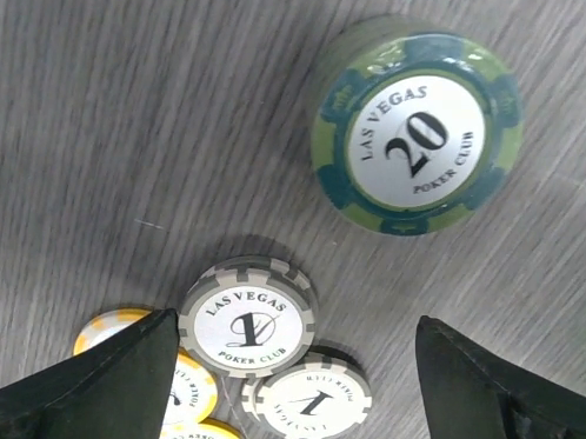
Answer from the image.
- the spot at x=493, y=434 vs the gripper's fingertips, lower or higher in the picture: Lower
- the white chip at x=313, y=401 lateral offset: Right 0.6 centimetres
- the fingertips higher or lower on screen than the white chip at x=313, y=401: Higher
